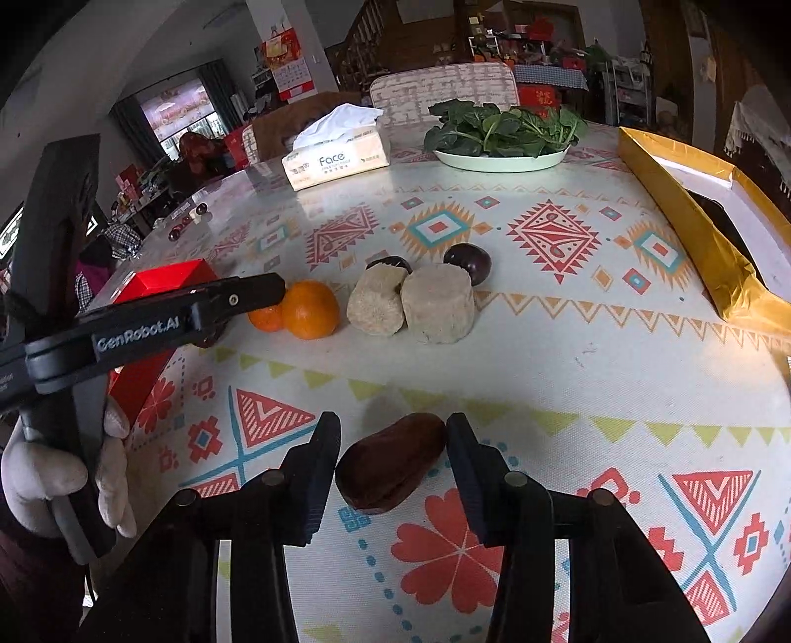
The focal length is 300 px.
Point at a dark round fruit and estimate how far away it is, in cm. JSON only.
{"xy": [470, 257], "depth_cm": 16.3}
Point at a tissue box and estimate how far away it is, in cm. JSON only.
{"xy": [364, 148], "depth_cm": 32.8}
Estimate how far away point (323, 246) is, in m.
0.257
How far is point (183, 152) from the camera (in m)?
2.395
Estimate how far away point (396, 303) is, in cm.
15.0
